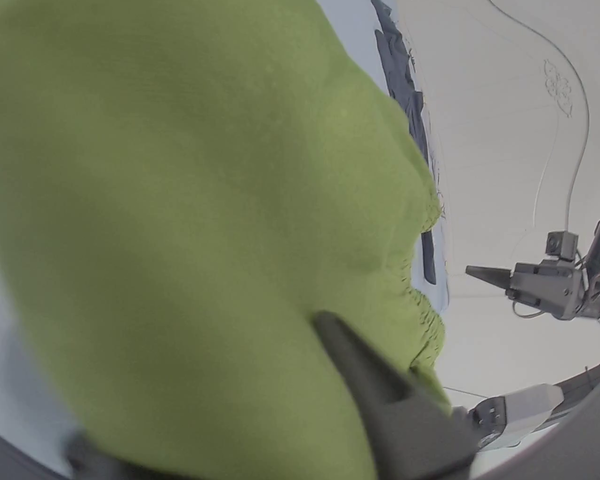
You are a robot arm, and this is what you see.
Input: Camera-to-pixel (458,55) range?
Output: 717 mm
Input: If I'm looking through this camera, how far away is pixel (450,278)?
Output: 817 mm
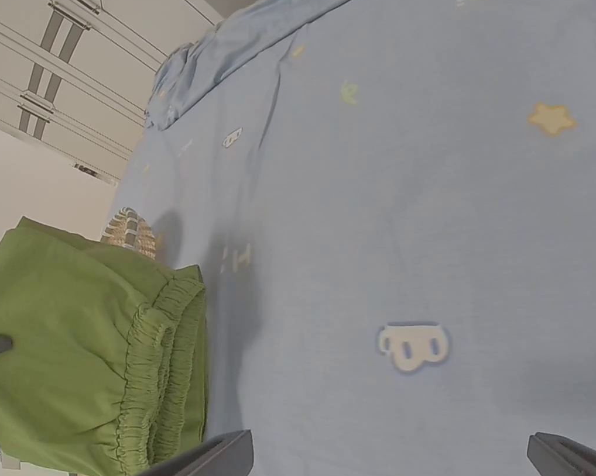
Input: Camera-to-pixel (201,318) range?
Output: 311 mm
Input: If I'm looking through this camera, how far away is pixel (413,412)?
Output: 158 mm
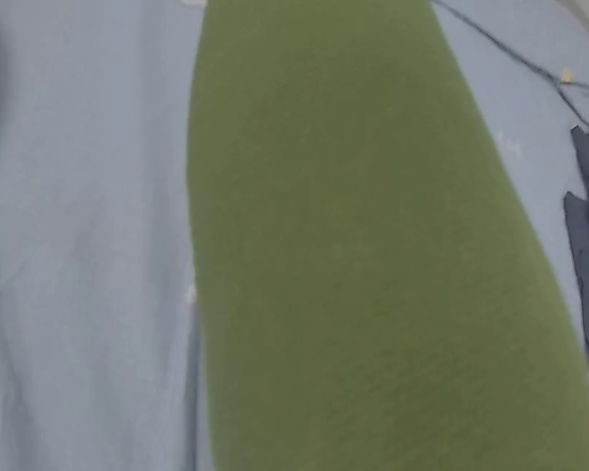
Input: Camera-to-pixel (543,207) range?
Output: 456 mm
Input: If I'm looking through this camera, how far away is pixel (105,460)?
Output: 175 mm
